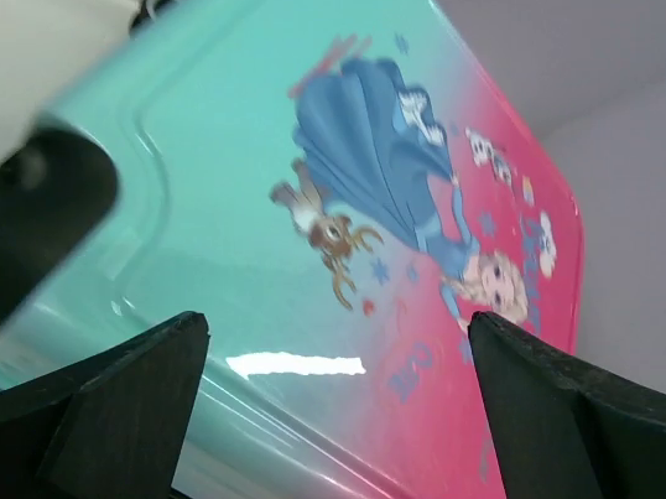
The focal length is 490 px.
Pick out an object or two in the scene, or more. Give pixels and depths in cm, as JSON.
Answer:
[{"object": "lid", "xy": [328, 207], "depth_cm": 26.2}]

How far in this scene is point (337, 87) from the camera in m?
0.294

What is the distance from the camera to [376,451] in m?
0.239

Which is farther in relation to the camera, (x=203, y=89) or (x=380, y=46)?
(x=380, y=46)

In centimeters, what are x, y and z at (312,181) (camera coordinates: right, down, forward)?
(-1.1, -3.6, 26.1)

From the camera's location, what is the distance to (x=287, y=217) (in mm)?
243

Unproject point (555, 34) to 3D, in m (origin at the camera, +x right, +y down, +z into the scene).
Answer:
(0.298, -0.289, 0.639)

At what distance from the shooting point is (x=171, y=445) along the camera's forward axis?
121 millimetres

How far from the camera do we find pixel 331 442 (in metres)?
0.223

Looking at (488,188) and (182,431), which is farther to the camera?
(488,188)

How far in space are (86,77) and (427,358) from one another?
0.220 meters

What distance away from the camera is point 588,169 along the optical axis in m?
0.864

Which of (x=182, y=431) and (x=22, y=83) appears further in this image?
(x=22, y=83)

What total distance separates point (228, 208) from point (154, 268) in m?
0.045

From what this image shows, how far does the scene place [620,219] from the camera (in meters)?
0.810

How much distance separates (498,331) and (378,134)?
0.211 m

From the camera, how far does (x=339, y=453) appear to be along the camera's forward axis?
225 millimetres

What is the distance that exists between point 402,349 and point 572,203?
0.978 ft
